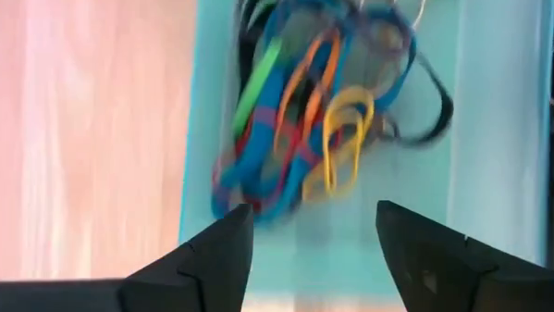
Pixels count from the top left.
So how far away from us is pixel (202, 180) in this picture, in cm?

20.3 cm or so.

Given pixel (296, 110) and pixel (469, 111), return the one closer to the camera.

Pixel (296, 110), it seems.

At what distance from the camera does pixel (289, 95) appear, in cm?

Depth: 17.0 cm.

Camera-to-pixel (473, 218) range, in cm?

Somewhere near 20.8 cm.

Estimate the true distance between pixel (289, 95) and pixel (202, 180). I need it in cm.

Approximately 8.3 cm.

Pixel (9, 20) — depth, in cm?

Close to 19.8 cm.

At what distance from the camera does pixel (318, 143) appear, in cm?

I'd say 17.6 cm.

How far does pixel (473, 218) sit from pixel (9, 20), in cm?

About 33.9 cm apart.

